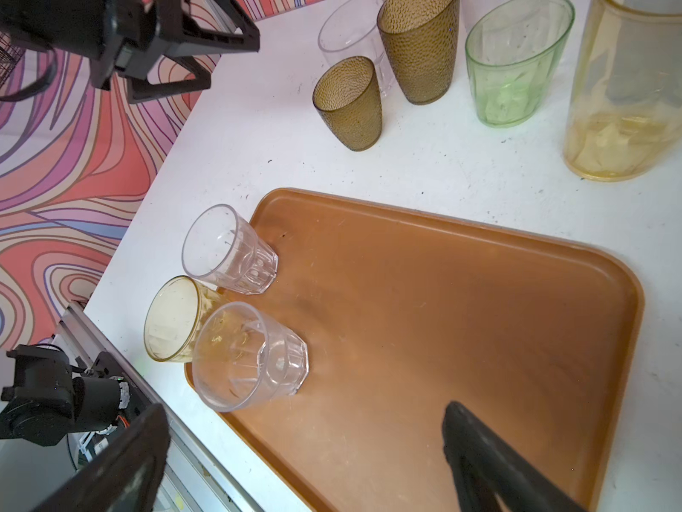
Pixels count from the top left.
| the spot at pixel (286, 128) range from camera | 45.9 cm |
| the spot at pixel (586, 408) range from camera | 22.0 cm |
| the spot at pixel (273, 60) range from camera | 55.3 cm |
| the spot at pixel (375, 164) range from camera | 36.4 cm |
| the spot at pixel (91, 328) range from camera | 47.0 cm |
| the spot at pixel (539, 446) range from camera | 22.0 cm |
